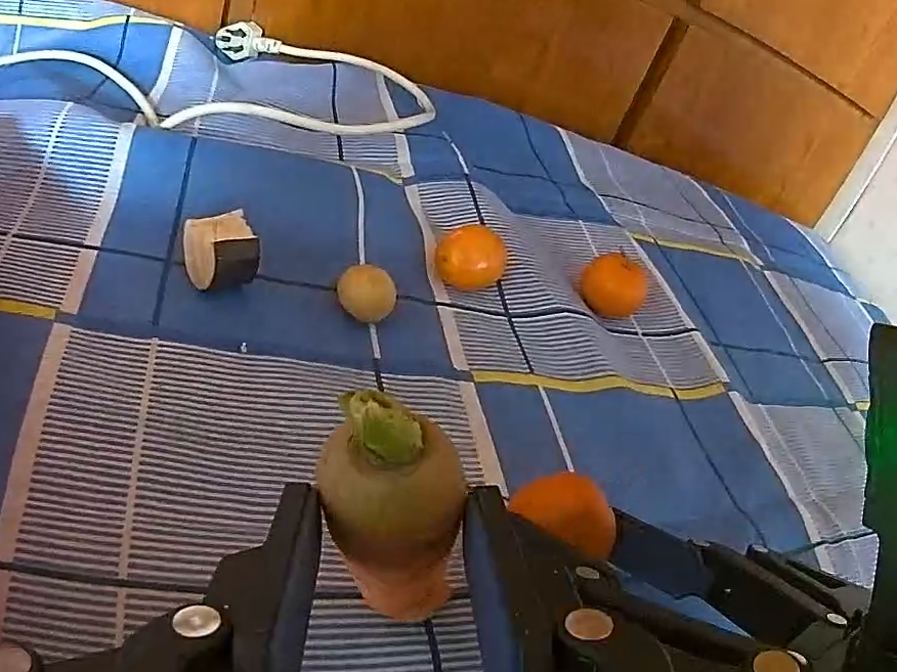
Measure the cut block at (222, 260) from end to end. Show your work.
Actual size: about 3.1 cm
Endpoints: (214, 216), (227, 287)
Size in the image = sqrt((227 - 214)^2 + (287 - 216)^2) = 72 px
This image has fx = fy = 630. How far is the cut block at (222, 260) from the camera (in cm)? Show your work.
Distance from the camera = focal length * actual size / size in the image = 630 * 3.1 / 72 = 27.1 cm
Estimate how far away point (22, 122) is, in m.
0.287
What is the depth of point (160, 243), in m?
0.282
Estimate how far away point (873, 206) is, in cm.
63.3
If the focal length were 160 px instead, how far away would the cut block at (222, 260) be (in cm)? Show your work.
Distance from the camera = focal length * actual size / size in the image = 160 * 3.1 / 72 = 6.9 cm
